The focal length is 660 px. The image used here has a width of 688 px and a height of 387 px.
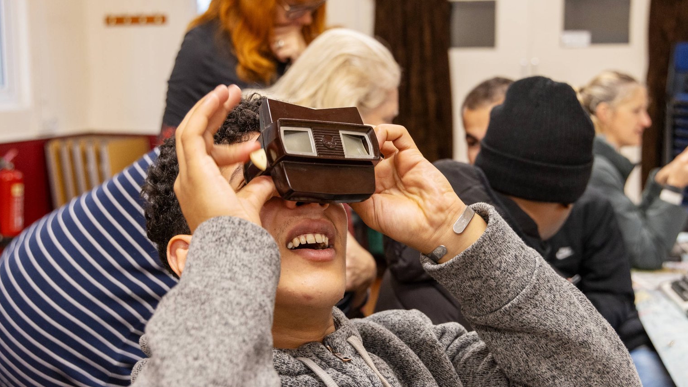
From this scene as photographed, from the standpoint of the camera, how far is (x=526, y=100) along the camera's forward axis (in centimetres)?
155

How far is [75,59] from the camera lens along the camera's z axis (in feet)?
14.4

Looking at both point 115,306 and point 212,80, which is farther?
point 212,80

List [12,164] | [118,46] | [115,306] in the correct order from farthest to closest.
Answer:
1. [118,46]
2. [12,164]
3. [115,306]

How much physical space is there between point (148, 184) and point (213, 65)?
3.54 ft

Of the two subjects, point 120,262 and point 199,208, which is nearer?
point 199,208

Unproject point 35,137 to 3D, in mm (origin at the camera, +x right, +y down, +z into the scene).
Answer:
(-1866, -340, 4006)

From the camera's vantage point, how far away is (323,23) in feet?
7.65

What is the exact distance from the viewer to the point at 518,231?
144 centimetres

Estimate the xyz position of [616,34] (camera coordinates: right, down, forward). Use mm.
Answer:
(1890, -1106, 4600)

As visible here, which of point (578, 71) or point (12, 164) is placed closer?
point (12, 164)

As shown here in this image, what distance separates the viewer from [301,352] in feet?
3.10

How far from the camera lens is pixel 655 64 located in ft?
14.6

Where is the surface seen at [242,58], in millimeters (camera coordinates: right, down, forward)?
(-317, -423, 2072)

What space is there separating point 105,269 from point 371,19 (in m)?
3.91

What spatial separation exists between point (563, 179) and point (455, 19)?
11.5 feet

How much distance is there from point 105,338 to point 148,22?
11.9 ft

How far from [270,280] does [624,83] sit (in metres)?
2.55

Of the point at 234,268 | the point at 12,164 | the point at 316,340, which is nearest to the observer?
the point at 234,268

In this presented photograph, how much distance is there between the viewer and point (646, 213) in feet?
8.01

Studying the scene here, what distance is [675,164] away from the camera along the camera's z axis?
243 cm

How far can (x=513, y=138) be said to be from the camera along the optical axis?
60.9 inches

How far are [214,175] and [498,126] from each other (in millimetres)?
993
